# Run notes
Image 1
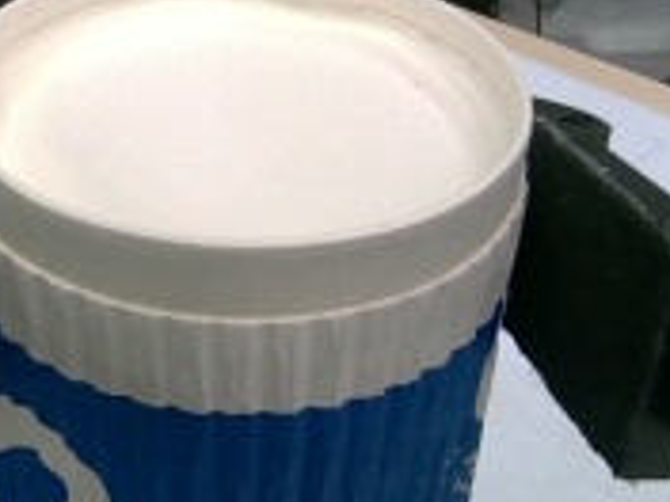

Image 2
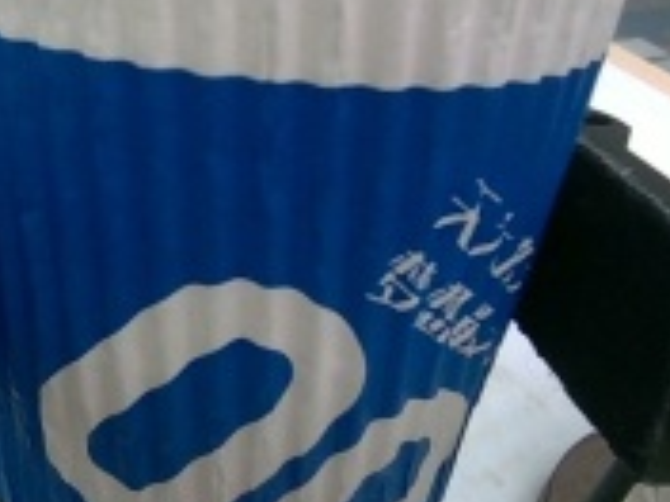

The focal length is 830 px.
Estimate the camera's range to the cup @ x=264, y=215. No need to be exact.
about 3 inches

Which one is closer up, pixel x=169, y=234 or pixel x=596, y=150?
pixel x=169, y=234

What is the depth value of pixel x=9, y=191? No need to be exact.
about 3 inches

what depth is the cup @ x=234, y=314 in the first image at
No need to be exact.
about 3 inches

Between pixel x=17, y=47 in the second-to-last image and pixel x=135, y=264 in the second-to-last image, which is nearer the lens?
pixel x=135, y=264 in the second-to-last image

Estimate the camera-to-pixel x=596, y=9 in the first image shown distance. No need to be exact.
about 98 inches

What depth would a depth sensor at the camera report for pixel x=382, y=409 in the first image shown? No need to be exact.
about 3 inches

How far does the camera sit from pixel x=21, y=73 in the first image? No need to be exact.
about 3 inches

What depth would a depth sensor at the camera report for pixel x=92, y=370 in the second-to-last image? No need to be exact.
about 3 inches

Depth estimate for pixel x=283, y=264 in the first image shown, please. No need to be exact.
about 3 inches

